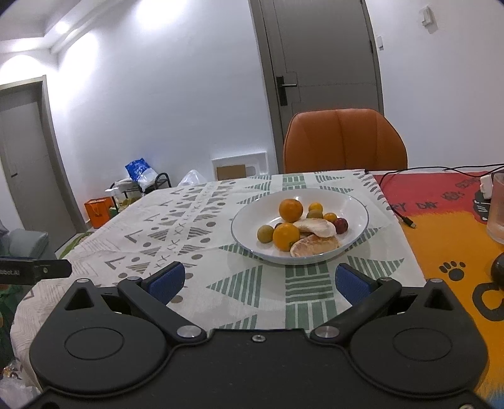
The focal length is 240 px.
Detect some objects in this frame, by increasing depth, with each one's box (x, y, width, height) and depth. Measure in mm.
1. bread slice: [290, 234, 51, 23]; 305 mm
2. orange fruit: [273, 223, 28, 29]; 318 mm
3. dark red fruit: [334, 218, 15, 16]; 337 mm
4. green round fruit: [257, 225, 17, 19]; 352 mm
5. orange fruit: [324, 213, 14, 10]; 359 mm
6. green round fruit: [306, 209, 18, 10]; 374 mm
7. white plate: [231, 189, 138, 76]; 377 mm
8. orange fruit: [279, 199, 24, 24]; 388 mm
9. orange fruit: [308, 202, 15, 10]; 396 mm
10. brown leather chair: [284, 109, 123, 64]; 831 mm
11. gray door: [260, 0, 120, 136]; 1429 mm
12. blue plastic bag: [125, 158, 33, 32]; 1916 mm
13. orange box: [84, 197, 29, 32]; 2226 mm

